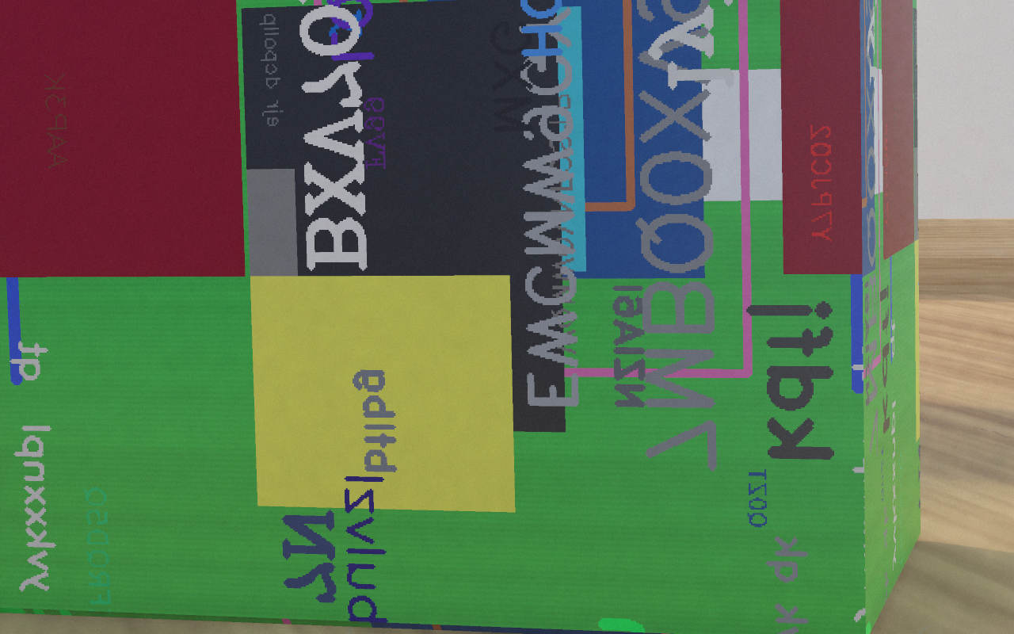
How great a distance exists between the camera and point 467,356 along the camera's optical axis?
0.803ft

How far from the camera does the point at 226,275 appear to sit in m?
0.251

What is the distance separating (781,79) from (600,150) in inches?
0.80

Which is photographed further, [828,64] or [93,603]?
[93,603]

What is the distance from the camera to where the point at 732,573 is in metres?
0.239

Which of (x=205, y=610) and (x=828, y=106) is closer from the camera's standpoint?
(x=828, y=106)

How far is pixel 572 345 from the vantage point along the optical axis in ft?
0.793

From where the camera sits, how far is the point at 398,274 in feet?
0.807

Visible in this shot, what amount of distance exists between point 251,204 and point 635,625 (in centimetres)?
6.2

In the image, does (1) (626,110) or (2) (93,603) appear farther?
(2) (93,603)

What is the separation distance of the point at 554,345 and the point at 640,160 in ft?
0.072

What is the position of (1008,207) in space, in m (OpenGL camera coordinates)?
(0.703, 0.154, -3.197)

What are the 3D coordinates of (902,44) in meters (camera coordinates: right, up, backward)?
(0.047, 0.033, -0.272)

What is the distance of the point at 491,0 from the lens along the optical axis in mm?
241

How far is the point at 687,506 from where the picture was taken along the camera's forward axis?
240 mm

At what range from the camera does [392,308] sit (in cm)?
24.7

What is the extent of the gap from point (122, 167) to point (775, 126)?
7.3 centimetres

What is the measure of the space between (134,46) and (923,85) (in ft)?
9.775

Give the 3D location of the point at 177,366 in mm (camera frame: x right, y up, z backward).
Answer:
(-37, -6, -254)

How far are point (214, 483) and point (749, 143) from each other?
71 millimetres

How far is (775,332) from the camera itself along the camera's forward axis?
0.773 feet
